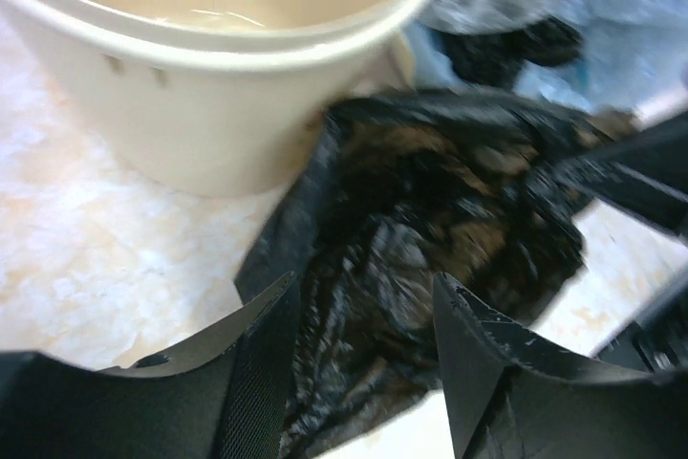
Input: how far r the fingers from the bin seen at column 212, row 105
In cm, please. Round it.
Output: 11
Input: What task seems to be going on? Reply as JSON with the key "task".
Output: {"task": "handling a plastic bag next to a container"}
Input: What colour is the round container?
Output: Cream or off-white
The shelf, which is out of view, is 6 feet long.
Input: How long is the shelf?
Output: 6 feet
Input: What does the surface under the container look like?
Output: It is pale with mottled, marble-like tan patches.
